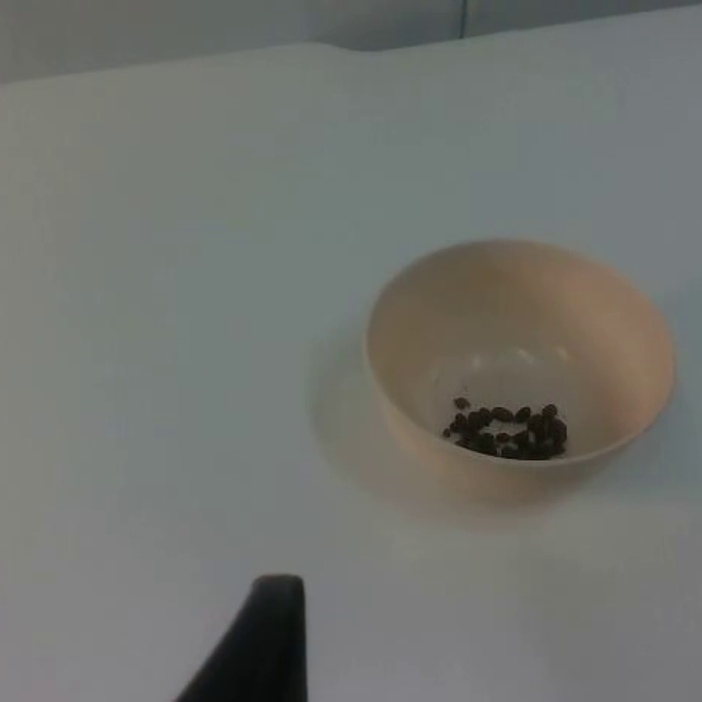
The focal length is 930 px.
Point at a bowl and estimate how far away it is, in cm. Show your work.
Pixel: (491, 322)
Endpoints: (388, 420), (647, 300)
Span in pixels = √((647 − 388)² + (420 − 300)²) = 285 px
True span ≈ 14.5 cm
Depth = focal length × true span ÷ span in pixels = 930 × 14.5 ÷ 285 = 47.3 cm
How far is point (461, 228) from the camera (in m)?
0.602
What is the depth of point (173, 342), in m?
0.538
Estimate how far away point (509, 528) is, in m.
0.456
